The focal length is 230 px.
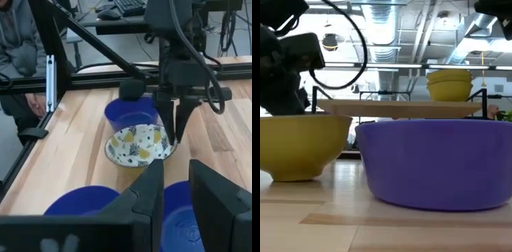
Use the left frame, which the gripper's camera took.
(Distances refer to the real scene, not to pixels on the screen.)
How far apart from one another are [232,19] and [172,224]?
1296mm

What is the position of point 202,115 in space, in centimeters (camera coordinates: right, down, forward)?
(17.6, -2.5, 50.4)

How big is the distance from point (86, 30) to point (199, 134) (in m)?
0.391

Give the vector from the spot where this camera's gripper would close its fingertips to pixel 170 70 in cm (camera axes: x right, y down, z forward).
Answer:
(4.1, -10.0, 22.0)

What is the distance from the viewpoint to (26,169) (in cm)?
44.2

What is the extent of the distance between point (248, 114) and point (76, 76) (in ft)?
1.607

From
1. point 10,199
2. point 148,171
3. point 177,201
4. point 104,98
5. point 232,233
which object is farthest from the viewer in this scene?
point 104,98

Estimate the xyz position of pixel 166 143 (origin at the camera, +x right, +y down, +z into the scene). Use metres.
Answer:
(0.073, 0.030, 0.398)

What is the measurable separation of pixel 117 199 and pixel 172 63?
0.936 ft

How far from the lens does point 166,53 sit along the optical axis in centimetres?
34.8

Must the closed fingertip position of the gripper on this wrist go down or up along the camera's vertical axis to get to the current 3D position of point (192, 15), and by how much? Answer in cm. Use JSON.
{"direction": "up", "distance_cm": 17.5}

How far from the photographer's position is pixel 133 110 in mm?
502

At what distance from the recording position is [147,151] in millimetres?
403

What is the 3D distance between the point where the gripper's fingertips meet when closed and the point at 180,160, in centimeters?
30.8

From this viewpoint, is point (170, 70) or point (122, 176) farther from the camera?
point (122, 176)

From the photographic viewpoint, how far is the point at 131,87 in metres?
0.357

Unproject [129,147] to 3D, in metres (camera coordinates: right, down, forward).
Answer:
(0.007, 0.038, 0.405)

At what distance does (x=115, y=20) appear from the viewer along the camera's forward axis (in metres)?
1.082

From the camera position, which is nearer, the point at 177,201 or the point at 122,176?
the point at 177,201

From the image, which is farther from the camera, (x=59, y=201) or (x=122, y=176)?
(x=122, y=176)

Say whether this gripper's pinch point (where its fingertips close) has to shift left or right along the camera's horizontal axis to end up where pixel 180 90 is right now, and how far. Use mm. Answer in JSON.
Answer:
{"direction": "right", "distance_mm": 62}

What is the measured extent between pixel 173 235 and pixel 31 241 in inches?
11.51

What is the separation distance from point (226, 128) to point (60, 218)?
0.473 metres

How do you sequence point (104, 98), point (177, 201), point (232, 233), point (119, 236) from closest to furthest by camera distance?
point (119, 236)
point (232, 233)
point (177, 201)
point (104, 98)

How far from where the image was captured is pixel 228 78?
617 mm

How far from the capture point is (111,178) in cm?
39.5

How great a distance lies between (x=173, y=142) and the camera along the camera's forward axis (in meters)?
0.376
